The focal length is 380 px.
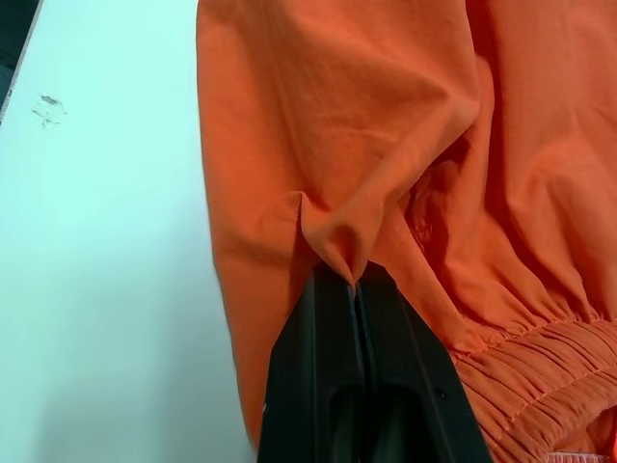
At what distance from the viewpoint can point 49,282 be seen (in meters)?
0.100

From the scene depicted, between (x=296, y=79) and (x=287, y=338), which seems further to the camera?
(x=296, y=79)

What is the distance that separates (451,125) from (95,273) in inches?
3.99

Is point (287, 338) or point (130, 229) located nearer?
point (287, 338)

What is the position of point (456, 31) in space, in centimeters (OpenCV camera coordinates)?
(3.8, -5.1, 9.5)

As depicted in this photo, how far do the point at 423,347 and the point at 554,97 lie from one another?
0.299 feet

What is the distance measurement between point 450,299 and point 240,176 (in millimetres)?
65

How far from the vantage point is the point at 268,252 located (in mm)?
97

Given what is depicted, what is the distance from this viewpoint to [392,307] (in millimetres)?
71

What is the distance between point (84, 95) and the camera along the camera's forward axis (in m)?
0.114

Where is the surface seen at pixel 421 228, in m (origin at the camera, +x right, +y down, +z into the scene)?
(0.032, -0.001, 0.104)

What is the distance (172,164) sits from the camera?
4.64 inches

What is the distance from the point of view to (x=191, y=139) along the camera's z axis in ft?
0.399

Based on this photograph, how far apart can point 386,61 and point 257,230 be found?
5.2 cm

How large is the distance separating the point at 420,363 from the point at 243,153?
7.3 cm

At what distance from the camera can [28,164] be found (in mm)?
105

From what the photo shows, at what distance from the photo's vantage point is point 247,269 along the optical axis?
0.100 m

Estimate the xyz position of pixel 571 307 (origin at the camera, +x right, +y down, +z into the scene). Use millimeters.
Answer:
(75, 21, 106)

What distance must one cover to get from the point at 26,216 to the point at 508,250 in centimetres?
13.3

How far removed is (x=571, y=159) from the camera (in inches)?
4.36
